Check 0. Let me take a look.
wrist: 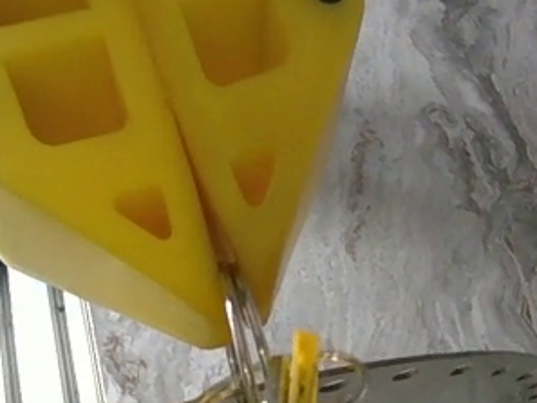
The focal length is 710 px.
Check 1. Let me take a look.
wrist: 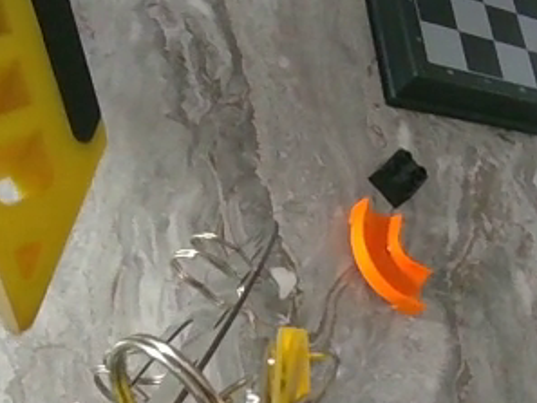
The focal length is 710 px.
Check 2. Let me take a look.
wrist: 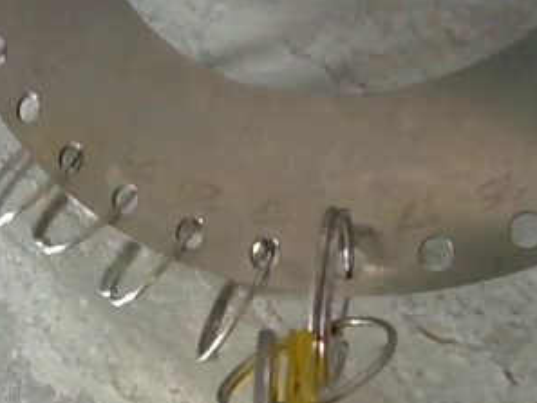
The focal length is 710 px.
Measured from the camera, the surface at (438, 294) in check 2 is 0.106 metres away.
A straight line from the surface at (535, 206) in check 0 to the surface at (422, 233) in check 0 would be 0.089 metres long.
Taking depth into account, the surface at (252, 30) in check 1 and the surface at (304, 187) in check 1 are 0.133 metres apart.
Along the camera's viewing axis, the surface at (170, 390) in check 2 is 0.118 metres out.
